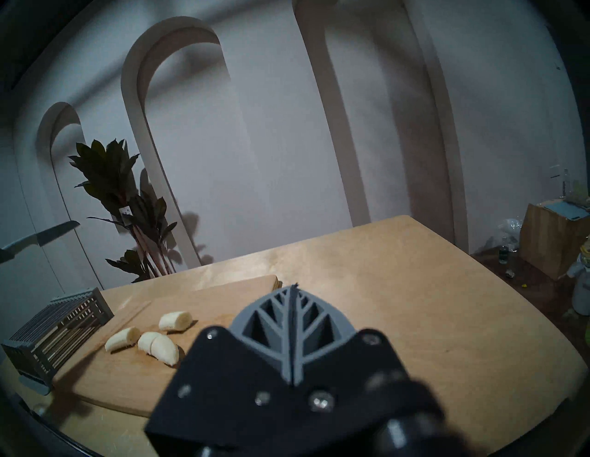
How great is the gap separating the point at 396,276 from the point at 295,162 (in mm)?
1227

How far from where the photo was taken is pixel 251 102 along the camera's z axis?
1.348m

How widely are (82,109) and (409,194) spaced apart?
2614mm

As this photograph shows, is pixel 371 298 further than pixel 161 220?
No

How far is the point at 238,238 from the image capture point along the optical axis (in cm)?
181.7

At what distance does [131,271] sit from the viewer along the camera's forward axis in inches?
58.82

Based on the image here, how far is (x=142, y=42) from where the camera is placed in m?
1.279

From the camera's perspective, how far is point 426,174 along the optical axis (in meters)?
1.547

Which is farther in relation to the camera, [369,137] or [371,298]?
[369,137]

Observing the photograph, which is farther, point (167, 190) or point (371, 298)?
point (167, 190)

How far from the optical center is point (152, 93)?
1.523m

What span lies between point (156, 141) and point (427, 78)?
2.039m

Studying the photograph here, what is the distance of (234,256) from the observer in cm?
187.1

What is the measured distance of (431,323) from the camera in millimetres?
226

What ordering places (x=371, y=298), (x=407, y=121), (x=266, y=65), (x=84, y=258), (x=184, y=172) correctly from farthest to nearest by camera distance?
1. (x=84, y=258)
2. (x=184, y=172)
3. (x=407, y=121)
4. (x=266, y=65)
5. (x=371, y=298)

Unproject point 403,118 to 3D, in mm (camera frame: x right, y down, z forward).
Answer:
(771, -768, 1456)

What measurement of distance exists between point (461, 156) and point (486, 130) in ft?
0.845

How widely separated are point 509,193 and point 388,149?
924 mm

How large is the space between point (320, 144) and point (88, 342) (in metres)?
1.398

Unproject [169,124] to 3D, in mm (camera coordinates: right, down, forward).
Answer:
(-928, -800, 1587)

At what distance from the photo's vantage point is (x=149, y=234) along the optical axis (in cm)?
153.2

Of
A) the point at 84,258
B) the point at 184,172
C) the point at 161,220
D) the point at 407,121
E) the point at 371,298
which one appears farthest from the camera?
the point at 84,258

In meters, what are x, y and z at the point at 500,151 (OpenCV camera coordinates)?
(1.396, -0.524, 1.255)
